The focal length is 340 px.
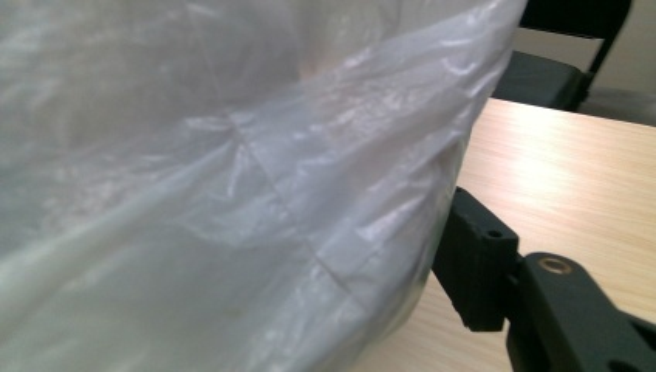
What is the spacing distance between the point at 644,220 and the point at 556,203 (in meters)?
0.06

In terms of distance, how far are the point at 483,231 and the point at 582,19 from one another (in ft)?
2.65

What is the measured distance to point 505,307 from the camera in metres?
0.07

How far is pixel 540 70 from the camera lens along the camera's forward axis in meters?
0.95

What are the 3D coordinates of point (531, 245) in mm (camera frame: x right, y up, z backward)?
(149, -43, -243)

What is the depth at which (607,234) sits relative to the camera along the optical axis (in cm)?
24.9

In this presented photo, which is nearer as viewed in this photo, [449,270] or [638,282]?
[449,270]

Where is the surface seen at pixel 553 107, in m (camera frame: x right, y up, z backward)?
(0.553, 0.193, -0.813)

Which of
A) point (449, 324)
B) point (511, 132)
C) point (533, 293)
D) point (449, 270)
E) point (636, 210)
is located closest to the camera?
point (533, 293)

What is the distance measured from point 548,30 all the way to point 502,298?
0.84 metres

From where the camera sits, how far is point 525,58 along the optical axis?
1004 mm

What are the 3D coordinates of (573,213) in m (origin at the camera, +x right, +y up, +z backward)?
(0.196, -0.021, -0.265)

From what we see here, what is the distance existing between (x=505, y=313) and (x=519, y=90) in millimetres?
959

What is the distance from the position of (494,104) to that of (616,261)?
21.3 centimetres

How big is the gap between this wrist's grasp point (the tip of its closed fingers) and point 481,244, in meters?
0.05

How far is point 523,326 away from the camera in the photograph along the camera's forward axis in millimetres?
65

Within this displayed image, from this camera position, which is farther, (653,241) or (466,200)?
(653,241)

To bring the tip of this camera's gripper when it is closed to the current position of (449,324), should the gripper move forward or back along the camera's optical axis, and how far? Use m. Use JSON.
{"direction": "forward", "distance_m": 0.089}

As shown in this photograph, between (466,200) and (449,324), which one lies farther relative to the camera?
(449,324)

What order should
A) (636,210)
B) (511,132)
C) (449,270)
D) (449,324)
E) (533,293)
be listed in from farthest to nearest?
1. (511,132)
2. (636,210)
3. (449,324)
4. (449,270)
5. (533,293)

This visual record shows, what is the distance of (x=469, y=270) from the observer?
0.248 ft

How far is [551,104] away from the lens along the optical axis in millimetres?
822

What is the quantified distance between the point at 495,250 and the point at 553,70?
111.8cm

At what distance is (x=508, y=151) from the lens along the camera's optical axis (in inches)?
12.75

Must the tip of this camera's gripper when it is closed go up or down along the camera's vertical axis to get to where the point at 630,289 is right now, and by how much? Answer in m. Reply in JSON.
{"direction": "down", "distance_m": 0.058}

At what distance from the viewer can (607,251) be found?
23.8 centimetres

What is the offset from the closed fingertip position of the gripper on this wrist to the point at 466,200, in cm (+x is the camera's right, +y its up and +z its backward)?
(2.9, 0.4, 2.2)
